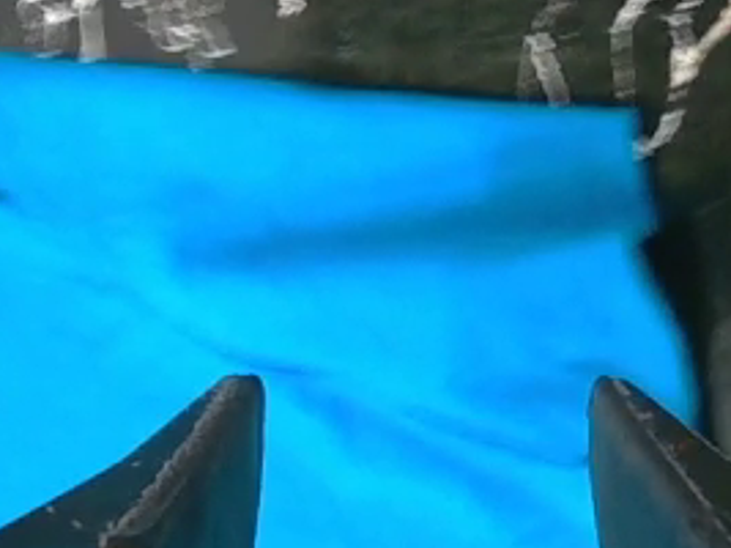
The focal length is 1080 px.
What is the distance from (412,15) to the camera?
0.785 feet

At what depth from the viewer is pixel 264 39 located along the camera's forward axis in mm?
261

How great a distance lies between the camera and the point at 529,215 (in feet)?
0.75

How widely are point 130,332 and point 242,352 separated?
0.134 feet

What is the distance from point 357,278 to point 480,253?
3.5cm

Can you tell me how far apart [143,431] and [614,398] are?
194mm

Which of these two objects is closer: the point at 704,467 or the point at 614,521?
the point at 704,467

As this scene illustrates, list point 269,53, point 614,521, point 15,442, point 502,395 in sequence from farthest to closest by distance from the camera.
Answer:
1. point 15,442
2. point 269,53
3. point 502,395
4. point 614,521

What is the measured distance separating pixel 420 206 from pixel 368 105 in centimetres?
2.6

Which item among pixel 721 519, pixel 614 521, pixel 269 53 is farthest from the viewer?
pixel 269 53

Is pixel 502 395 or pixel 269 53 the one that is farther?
pixel 269 53

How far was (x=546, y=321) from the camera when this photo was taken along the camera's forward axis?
218mm

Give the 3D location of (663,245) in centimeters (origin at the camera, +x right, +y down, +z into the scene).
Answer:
(6.2, -0.6, 21.9)

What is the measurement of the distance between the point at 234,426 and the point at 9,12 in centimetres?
21.2

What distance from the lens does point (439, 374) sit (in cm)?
23.5

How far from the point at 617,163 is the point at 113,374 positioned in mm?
157

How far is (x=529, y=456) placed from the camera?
0.23m

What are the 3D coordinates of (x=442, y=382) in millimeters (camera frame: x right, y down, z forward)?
(17, 24, 235)

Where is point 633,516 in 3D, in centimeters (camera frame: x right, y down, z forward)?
(3.0, 2.7, 11.9)

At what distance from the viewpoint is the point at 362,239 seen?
24.8 cm

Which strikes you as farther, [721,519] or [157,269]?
[157,269]

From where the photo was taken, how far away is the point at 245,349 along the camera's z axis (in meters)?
0.27

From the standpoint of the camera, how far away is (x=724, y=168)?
0.689 ft
